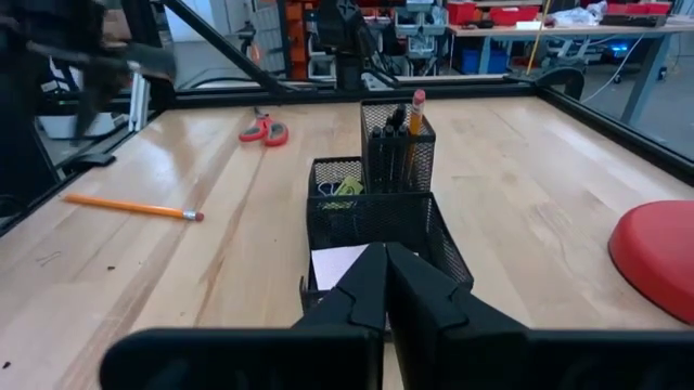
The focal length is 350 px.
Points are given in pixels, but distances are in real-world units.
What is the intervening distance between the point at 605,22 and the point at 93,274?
262.1 cm

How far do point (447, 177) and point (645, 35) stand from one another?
2.30m

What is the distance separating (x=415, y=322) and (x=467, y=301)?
0.036ft

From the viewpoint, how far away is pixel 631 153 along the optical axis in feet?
1.47

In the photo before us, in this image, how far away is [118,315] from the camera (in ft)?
0.83

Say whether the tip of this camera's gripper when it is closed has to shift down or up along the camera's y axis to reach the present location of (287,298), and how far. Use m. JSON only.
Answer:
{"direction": "down", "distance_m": 0.059}

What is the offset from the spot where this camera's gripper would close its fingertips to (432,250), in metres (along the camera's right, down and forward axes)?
(0.056, 0.025, 0.170)

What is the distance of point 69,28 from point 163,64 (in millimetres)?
73

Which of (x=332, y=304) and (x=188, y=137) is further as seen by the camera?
(x=188, y=137)

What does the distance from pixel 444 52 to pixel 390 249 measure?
2.13 m

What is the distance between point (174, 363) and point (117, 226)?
14.73 inches

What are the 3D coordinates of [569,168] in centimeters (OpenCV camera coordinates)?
(26.6, -3.2, 41.8)

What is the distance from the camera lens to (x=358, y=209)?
0.944ft

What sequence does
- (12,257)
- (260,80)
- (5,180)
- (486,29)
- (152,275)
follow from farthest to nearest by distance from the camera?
(486,29), (5,180), (260,80), (12,257), (152,275)

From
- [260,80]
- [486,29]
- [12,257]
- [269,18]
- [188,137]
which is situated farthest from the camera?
[269,18]

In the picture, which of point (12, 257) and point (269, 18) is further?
point (269, 18)

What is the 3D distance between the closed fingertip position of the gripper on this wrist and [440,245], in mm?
164

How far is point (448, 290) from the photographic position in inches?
2.79

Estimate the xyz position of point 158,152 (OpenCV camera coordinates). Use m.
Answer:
(-0.266, -0.061, 0.490)

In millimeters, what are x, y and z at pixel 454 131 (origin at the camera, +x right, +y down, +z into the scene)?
(160, -96, 526)

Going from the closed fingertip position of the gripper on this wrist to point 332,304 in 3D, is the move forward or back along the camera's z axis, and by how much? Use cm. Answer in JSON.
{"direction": "back", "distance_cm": 4.3}

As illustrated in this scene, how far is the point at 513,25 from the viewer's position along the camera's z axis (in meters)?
2.00

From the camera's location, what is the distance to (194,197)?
38.8 centimetres

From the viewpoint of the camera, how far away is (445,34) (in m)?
1.97

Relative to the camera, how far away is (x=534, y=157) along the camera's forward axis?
0.45m

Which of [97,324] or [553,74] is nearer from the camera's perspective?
[97,324]

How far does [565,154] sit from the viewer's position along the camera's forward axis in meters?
0.45
